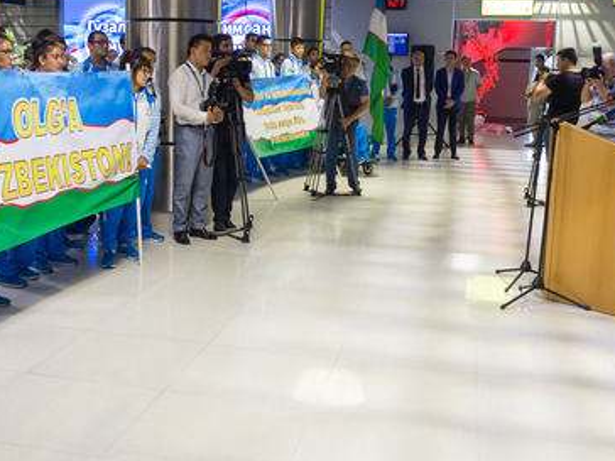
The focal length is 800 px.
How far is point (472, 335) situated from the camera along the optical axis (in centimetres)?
480

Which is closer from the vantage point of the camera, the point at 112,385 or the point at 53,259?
the point at 112,385

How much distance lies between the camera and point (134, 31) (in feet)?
26.1

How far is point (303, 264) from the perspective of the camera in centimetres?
624

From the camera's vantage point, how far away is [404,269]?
20.5ft

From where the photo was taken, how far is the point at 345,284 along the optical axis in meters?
5.74

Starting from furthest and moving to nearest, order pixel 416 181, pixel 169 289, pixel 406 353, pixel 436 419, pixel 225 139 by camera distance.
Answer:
pixel 416 181 → pixel 225 139 → pixel 169 289 → pixel 406 353 → pixel 436 419

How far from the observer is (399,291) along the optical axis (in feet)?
18.5

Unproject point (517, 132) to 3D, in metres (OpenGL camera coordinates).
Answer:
(1.42, 0.67, -5.54)

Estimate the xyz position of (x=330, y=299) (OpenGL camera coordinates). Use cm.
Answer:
(14, -45, -535)

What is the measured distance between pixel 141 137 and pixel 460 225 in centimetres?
344

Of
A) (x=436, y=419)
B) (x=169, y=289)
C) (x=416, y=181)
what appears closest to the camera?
(x=436, y=419)

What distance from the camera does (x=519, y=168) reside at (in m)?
13.1

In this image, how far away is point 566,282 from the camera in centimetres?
560

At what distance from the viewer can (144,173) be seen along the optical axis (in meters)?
6.42

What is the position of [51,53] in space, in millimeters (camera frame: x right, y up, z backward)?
(-1952, 1352, -5904)

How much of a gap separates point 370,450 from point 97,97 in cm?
323

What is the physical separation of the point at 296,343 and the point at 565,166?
2195mm

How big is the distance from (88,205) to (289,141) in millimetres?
5356

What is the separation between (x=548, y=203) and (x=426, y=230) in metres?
2.41

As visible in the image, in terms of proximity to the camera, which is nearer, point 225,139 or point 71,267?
point 71,267

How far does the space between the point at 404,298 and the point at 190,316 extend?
150 cm

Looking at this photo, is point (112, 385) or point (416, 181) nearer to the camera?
point (112, 385)
